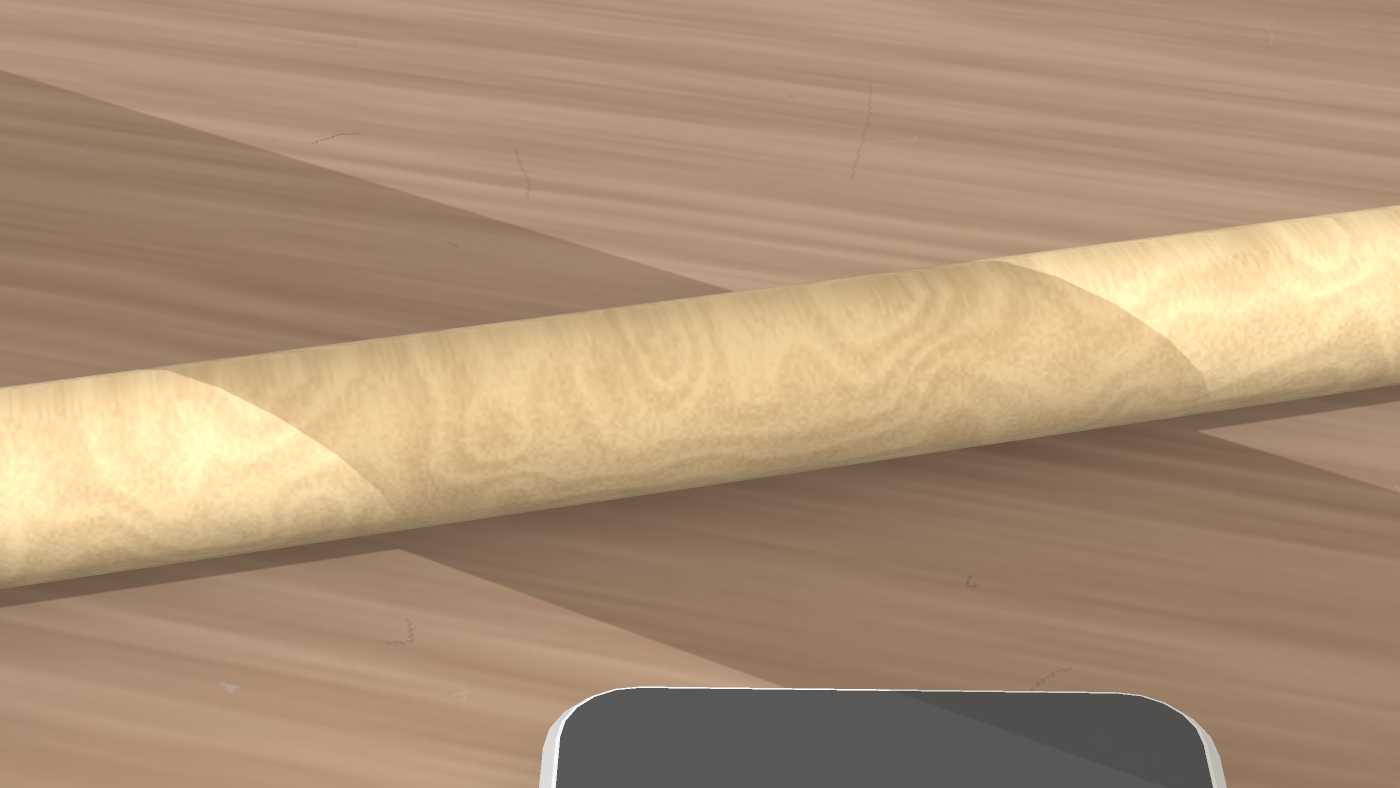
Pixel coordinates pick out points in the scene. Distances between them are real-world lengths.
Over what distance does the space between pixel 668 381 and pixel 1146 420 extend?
6.9 cm

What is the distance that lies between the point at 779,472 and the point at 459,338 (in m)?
0.046

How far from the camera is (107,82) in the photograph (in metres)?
0.448

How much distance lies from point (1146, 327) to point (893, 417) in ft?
0.119

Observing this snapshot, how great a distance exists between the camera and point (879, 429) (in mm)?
340

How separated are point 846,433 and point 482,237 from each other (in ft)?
0.292

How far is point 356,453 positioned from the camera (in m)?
0.323

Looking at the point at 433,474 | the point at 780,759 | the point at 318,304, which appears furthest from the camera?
the point at 318,304

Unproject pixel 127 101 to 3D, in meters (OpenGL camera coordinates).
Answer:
(-0.097, 0.049, -0.442)

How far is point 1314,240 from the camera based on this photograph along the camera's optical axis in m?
0.354

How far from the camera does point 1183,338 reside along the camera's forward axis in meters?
0.346

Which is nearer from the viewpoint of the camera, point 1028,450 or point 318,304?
point 1028,450

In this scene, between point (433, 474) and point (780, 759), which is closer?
point (780, 759)

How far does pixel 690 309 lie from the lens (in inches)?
13.32

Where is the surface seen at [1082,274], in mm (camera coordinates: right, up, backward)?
(51, 16, -346)

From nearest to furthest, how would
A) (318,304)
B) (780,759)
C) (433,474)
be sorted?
(780,759) < (433,474) < (318,304)

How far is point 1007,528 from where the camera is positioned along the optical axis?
0.342 meters

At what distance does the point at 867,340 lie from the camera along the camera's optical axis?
1.106ft

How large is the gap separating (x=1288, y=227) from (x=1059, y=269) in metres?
0.035

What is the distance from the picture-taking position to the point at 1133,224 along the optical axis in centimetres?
40.8

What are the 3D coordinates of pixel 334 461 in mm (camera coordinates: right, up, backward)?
(-45, -8, -322)

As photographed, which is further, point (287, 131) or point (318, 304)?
point (287, 131)

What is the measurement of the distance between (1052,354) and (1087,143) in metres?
0.098
